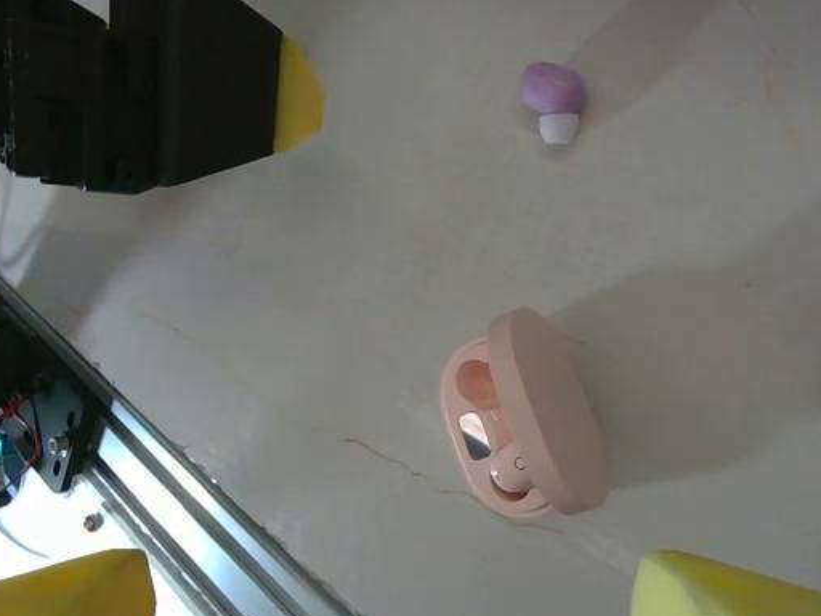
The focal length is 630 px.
To measure how far the rail at pixel (196, 502) is from the gripper, holding the tape's zero end at the gripper, which way would the tape run as seen from the camera, left or right?

Left

If one sentence says the rail at pixel (196, 502) is not left of centre and another says the rail at pixel (196, 502) is not right of centre, which sentence is wrong, the second or the first?

The first

